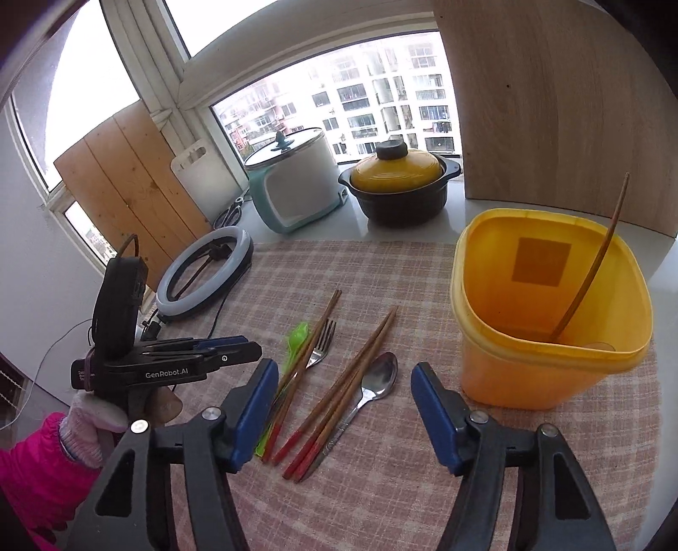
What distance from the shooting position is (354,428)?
0.232m

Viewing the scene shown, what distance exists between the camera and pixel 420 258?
1.134 ft

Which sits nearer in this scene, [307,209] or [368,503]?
[368,503]

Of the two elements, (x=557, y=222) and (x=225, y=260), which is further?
(x=225, y=260)

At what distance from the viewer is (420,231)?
0.382 m

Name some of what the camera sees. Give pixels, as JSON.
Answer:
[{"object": "ring light", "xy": [204, 271]}, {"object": "wooden board", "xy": [551, 106]}, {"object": "yellow tub", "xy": [551, 339]}]

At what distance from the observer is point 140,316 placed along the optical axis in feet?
1.628

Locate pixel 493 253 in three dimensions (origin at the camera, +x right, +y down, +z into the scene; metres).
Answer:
(0.122, -0.033, 0.181)

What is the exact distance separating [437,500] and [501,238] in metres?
0.226

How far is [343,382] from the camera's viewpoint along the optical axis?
0.267m

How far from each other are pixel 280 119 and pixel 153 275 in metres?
0.492

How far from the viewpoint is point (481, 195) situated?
0.386 metres

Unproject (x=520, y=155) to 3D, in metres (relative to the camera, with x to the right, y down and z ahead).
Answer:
(0.288, -0.225, 0.301)

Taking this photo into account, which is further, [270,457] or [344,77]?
[344,77]

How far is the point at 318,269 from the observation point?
1.290 ft

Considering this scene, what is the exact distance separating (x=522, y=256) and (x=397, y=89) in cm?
44.0

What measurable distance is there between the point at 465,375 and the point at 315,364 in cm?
16.7

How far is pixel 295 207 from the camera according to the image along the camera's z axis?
0.448 meters
